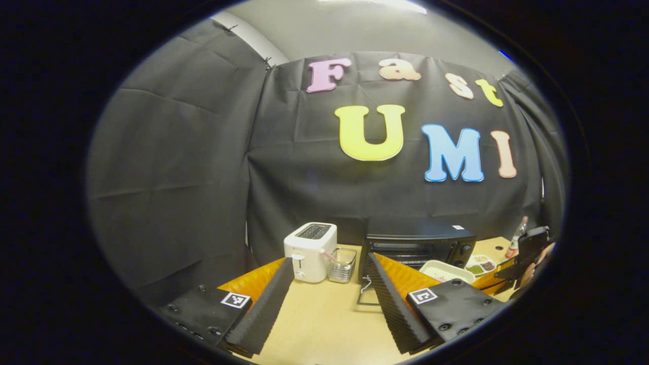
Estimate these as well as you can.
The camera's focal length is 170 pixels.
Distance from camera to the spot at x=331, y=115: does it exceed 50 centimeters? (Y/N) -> Y.
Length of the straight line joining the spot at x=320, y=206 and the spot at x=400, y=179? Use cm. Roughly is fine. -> Roughly 43 centimeters.
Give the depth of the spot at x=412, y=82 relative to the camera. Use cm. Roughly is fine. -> Roughly 68 centimeters.
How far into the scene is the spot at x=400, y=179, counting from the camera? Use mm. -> Roughly 712 millimeters.
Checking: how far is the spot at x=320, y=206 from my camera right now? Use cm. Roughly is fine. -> Roughly 82 centimeters.
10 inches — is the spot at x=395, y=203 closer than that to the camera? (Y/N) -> N.
